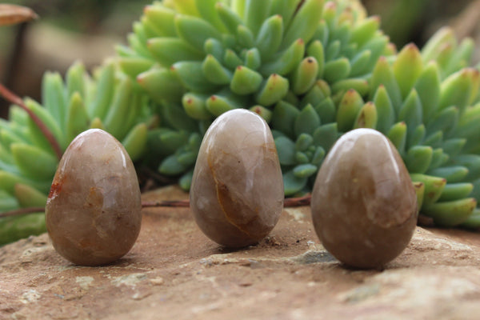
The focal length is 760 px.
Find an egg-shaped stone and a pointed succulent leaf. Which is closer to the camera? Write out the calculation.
Egg-shaped stone: at (364, 201), depth ≈ 24.4 cm
Pointed succulent leaf: at (407, 68), depth ≈ 35.6 cm
Comparison: 24.4 < 35.6
Closer to the camera: egg-shaped stone
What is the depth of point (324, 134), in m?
0.339
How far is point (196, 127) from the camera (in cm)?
37.9
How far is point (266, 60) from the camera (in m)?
0.356
